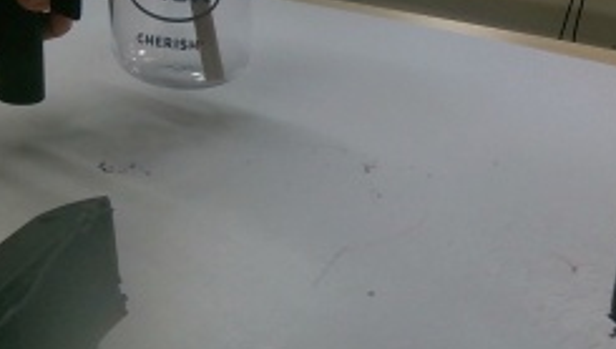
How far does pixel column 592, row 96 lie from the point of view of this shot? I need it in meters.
0.334
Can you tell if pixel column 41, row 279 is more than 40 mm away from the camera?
Yes
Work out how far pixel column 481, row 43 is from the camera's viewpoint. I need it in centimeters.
42.1
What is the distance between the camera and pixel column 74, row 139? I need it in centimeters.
30.2
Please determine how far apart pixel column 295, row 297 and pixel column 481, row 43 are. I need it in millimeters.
304
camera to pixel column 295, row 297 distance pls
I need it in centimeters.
19.2
